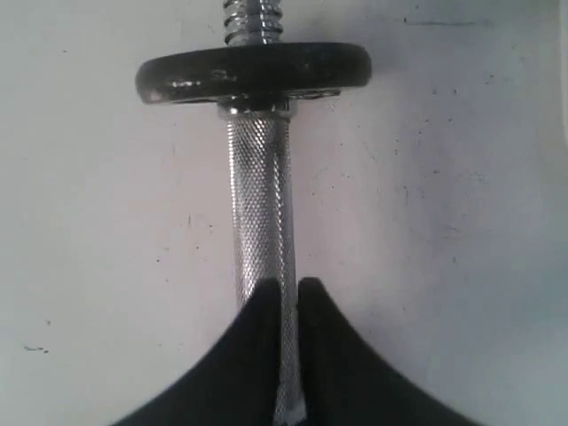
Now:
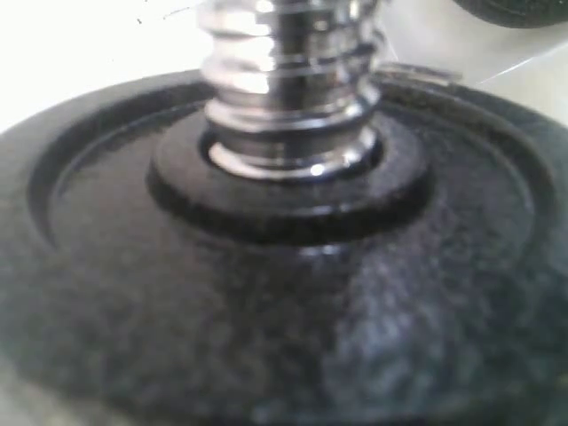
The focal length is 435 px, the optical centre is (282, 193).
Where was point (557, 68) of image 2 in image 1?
out of view
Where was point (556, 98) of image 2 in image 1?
out of view
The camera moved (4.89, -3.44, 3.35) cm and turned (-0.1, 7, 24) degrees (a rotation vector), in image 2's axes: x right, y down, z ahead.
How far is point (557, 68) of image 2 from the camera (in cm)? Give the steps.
Same point in image 1: out of view, so can't triangulate
Depth by eye ≈ 18.8 cm
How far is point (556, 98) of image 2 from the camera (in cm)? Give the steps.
Same point in image 1: out of view, so can't triangulate
Depth by eye ≈ 19.1 cm
